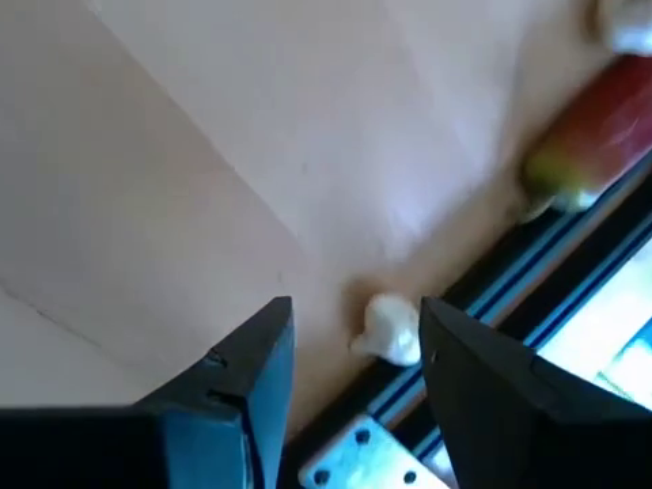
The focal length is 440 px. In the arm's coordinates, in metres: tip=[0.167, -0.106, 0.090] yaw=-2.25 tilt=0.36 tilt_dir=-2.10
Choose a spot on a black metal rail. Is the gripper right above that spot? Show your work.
Black metal rail: pixel (523, 294)
Spot straight below the gripper: (264, 219)
Error right in the picture ≈ 0.155 m
Error up in the picture ≈ -0.058 m
Picture right, in the arm's axes = (cos(yaw), sin(yaw)) = (cos(-2.25), sin(-2.25)) = (-0.628, -0.778)
Picture up, in the arm's axes = (-sin(yaw), cos(yaw)) = (0.778, -0.628)
Move = error right * picture right + error up * picture up = 0.155 * (-0.628, -0.778) + (-0.058) * (0.778, -0.628) = (-0.142, -0.084) m
Goal = tip + move = (0.167, -0.106) + (-0.142, -0.084) = (0.025, -0.190) m
Length of the move = sqrt((-0.142)^2 + (-0.084)^2) = 0.165 m
Lined up (within 0.02 m)? 0.165 >= 0.02, so no
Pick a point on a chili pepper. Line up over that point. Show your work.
Chili pepper: pixel (613, 116)
Spot straight below the gripper: (264, 219)
Error right in the picture ≈ 0.184 m
Error up in the picture ≈ 0.044 m
Picture right, in the arm's axes = (cos(yaw), sin(yaw)) = (cos(-2.25), sin(-2.25)) = (-0.628, -0.778)
Picture up, in the arm's axes = (-sin(yaw), cos(yaw)) = (0.778, -0.628)
Move = error right * picture right + error up * picture up = 0.184 * (-0.628, -0.778) + 0.044 * (0.778, -0.628) = (-0.081, -0.171) m
Goal = tip + move = (0.167, -0.106) + (-0.081, -0.171) = (0.086, -0.277) m
Length of the move = sqrt((-0.081)^2 + (-0.171)^2) = 0.189 m
Lined up to begin with (within 0.02 m)? 0.189 >= 0.02, so no
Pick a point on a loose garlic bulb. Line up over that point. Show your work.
Loose garlic bulb: pixel (390, 330)
Spot straight below the gripper: (264, 219)
Error right in the picture ≈ 0.061 m
Error up in the picture ≈ -0.061 m
Picture right, in the arm's axes = (cos(yaw), sin(yaw)) = (cos(-2.25), sin(-2.25)) = (-0.628, -0.778)
Picture up, in the arm's axes = (-sin(yaw), cos(yaw)) = (0.778, -0.628)
Move = error right * picture right + error up * picture up = 0.061 * (-0.628, -0.778) + (-0.061) * (0.778, -0.628) = (-0.086, -0.009) m
Goal = tip + move = (0.167, -0.106) + (-0.086, -0.009) = (0.081, -0.115) m
Length of the move = sqrt((-0.086)^2 + (-0.009)^2) = 0.086 m
Lined up to begin with (within 0.02 m)? 0.086 >= 0.02, so no
